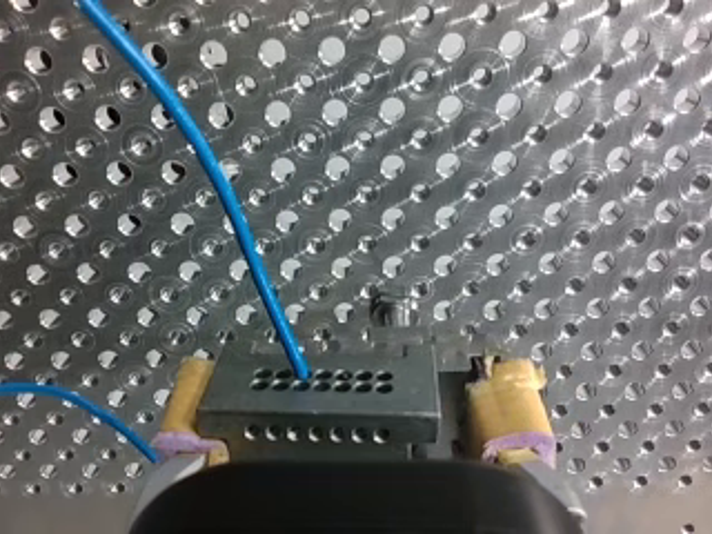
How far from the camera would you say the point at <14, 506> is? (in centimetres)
Approx. 31.8 cm.

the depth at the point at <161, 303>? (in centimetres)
Approx. 27.0 cm.

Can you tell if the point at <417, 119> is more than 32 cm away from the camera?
No.

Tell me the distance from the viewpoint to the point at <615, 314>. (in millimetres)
Approx. 269 mm.

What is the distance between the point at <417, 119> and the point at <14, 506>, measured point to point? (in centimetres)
Approx. 26.2 cm.

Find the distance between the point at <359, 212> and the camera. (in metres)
Approx. 0.252 m.

